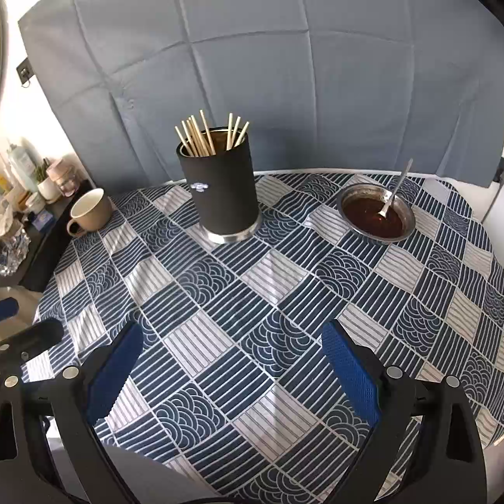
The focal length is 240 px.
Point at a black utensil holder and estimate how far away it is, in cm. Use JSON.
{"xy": [221, 190], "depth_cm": 32.9}
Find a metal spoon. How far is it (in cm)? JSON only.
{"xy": [395, 190], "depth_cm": 34.4}
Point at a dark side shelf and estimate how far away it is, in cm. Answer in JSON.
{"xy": [40, 261], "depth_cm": 41.8}
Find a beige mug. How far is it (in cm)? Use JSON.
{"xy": [90, 211], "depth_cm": 45.9}
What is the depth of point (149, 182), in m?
0.560
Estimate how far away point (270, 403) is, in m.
0.244
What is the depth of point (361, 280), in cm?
31.4
